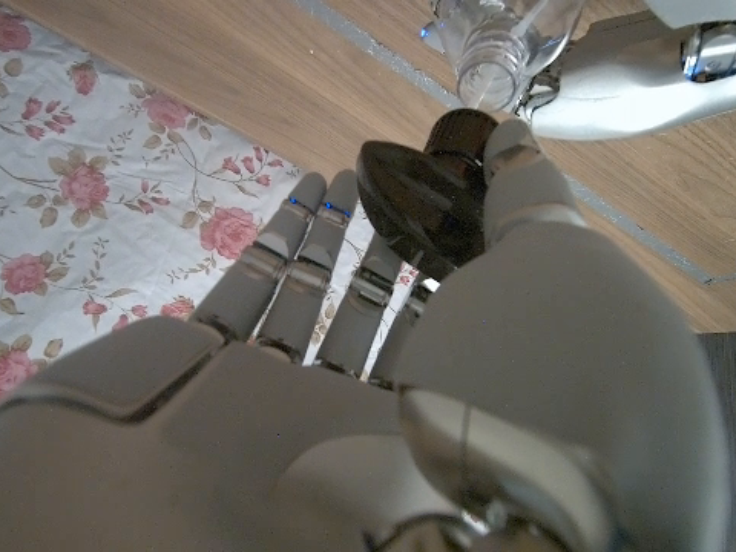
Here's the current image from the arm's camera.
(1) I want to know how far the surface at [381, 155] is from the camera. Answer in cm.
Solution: 11.6 cm
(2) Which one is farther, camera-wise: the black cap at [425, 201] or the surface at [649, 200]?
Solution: the surface at [649, 200]
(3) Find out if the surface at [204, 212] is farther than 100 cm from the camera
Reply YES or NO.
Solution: NO
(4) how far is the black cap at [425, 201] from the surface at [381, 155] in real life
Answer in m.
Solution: 0.021 m
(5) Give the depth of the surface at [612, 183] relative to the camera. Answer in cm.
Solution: 43.1 cm
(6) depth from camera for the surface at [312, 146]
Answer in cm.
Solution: 52.5 cm
